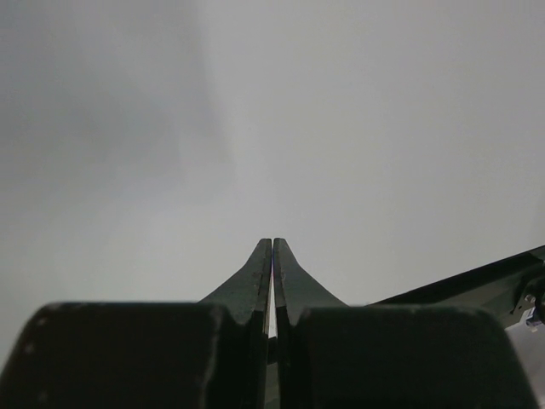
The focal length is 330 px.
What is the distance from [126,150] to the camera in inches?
7.13

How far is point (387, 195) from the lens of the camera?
0.891 feet

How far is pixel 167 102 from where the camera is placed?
0.586 feet

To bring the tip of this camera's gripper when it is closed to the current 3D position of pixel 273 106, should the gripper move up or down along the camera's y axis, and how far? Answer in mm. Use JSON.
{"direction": "up", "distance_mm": 75}

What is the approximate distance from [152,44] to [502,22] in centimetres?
23.5

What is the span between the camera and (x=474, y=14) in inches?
8.72

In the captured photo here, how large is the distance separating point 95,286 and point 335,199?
0.175 metres

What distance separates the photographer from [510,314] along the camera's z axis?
464mm

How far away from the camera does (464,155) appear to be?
283 mm

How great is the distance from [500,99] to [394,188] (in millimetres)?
110

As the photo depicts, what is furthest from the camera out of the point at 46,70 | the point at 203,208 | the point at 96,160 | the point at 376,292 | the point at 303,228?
the point at 376,292

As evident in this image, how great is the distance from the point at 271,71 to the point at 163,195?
9.7 cm

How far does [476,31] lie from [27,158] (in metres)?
0.286

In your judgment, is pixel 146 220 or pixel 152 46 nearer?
pixel 152 46

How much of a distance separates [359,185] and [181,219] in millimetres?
134

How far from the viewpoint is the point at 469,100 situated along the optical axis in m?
0.255

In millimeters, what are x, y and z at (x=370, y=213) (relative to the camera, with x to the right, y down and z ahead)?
(79, 9, 275)

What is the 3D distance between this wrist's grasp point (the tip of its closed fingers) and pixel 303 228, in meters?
0.108

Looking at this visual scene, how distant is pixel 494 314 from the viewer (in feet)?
1.471

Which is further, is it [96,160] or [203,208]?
[203,208]

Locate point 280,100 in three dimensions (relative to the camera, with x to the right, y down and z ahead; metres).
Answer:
(0.003, -0.062, 0.202)

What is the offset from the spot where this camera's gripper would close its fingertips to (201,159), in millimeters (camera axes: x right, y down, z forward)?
(-42, -43, 51)

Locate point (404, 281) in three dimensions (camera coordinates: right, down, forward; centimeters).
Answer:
(13.4, 8.1, 34.1)

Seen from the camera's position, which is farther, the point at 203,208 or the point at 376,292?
the point at 376,292

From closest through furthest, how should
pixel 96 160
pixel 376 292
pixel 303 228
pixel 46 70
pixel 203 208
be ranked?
pixel 46 70 → pixel 96 160 → pixel 203 208 → pixel 303 228 → pixel 376 292

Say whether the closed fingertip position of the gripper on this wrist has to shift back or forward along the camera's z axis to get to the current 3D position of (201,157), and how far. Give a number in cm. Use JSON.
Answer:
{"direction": "forward", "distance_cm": 5.1}

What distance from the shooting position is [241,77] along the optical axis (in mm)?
187
